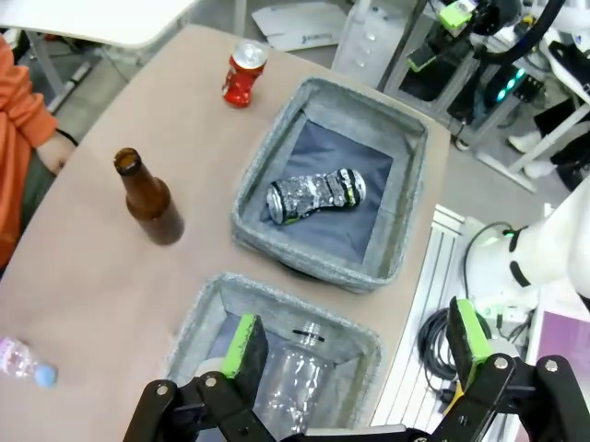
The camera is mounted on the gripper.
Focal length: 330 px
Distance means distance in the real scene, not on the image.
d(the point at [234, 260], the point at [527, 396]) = 40.2 centimeters
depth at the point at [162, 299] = 42.5 centimeters
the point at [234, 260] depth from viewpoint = 44.8 centimeters
